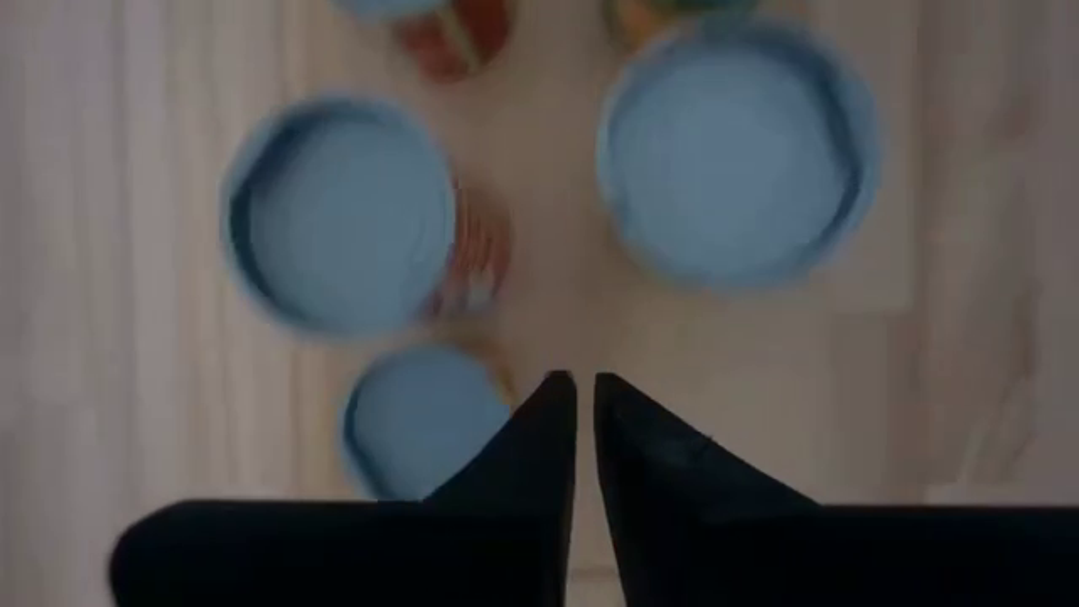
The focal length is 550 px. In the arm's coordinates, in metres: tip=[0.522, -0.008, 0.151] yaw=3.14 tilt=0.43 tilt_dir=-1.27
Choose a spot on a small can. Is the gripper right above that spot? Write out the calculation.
Small can: pixel (450, 32)
Going straight down, the gripper lands at: (610, 369)
Error right in the picture ≈ -0.051 m
Error up in the picture ≈ 0.119 m
Picture right, in the arm's axes = (cos(yaw), sin(yaw)) = (cos(3.14), sin(3.14)) = (-1.000, 0.002)
Picture up, in the arm's axes = (-sin(yaw), cos(yaw)) = (-0.002, -1.000)
Move = error right × picture right + error up × picture up = -0.051 × (-1.000, 0.002) + 0.119 × (-0.002, -1.000) = (0.051, -0.119) m
New position = tip + move = (0.522, -0.008) + (0.051, -0.119) = (0.573, -0.127) m
Length of the move = √(0.051² + (-0.119)²) = 0.129 m
Lined up (within 0.02 m)? 0.129 ≥ 0.02, so no
